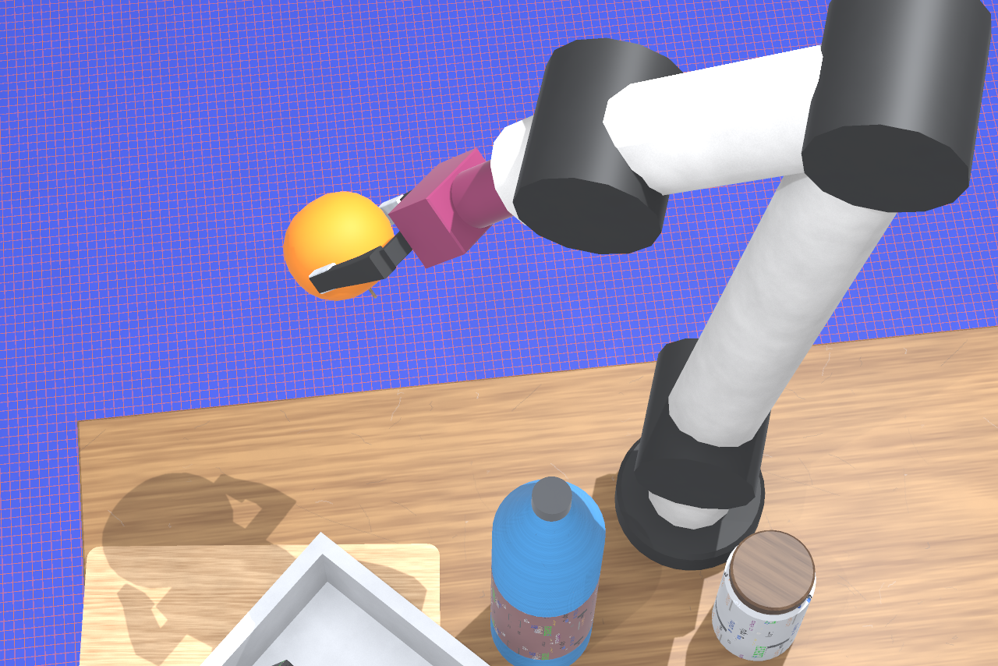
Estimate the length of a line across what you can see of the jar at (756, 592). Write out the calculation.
Actual span ≈ 7.3 cm
Edge pixels: (721, 581), (806, 609)
Span in the image = √((806 - 721)² + (609 - 581)²) = 89 px
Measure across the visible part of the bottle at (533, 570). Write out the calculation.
Actual span ≈ 8.6 cm
Edge pixels: (491, 570), (599, 572)
Span in the image = √((599 - 491)² + (572 - 570)²) = 108 px
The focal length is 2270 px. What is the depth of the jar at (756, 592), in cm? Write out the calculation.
Distance = focal length · actual span / span in the image = 2270 · 7.3 / 89 = 186.2 cm
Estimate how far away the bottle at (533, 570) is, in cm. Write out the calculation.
Distance = focal length · actual span / span in the image = 2270 · 8.6 / 108 = 180.8 cm
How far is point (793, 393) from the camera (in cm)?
206.6
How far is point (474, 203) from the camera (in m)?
1.578
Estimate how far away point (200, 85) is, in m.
2.964
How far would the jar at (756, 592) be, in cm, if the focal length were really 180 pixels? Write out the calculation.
Distance = focal length · actual span / span in the image = 180 · 7.3 / 89 = 14.8 cm
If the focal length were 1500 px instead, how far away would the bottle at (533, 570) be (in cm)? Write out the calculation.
Distance = focal length · actual span / span in the image = 1500 · 8.6 / 108 = 119.4 cm
